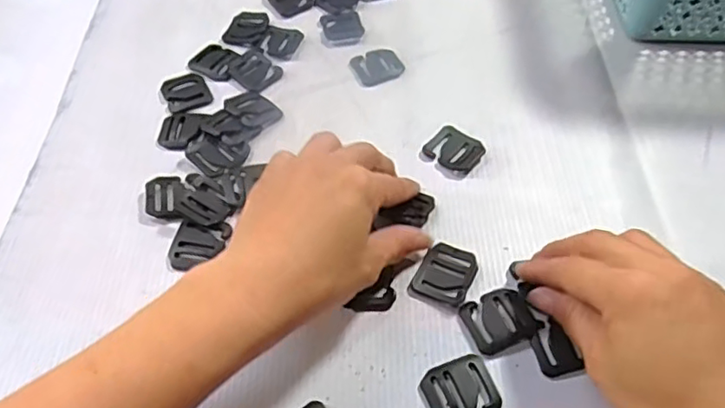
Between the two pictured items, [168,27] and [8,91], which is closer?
[8,91]

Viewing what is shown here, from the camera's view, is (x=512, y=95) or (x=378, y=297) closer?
(x=378, y=297)

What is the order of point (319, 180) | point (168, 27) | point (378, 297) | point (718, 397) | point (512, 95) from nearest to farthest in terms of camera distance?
point (718, 397) < point (319, 180) < point (378, 297) < point (512, 95) < point (168, 27)

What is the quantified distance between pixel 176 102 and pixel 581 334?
297 mm

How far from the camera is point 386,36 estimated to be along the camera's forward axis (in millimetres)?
462

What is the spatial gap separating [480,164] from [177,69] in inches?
9.08

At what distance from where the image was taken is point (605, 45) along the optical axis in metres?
0.458

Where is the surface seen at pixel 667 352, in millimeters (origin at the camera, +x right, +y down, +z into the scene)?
(121, 59, 238)

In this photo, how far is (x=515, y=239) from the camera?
0.355 metres

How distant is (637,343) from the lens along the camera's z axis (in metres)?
0.246

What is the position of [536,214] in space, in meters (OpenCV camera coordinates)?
(0.106, 0.007, 0.365)

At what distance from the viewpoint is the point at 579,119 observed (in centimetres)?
41.1

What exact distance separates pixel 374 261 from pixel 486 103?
0.578 ft

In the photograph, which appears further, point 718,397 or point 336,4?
point 336,4

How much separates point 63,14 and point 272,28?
0.170 metres

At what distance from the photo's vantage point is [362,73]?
0.436 metres

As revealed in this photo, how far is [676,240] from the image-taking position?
35.2 centimetres

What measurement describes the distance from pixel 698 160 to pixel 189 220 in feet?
1.071

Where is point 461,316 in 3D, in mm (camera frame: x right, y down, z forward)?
(53, 61, 323)

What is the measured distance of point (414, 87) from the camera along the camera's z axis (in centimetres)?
42.9

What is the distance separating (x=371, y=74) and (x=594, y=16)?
19.3 cm

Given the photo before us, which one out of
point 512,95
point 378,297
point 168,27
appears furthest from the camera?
point 168,27

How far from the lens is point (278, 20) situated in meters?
0.470
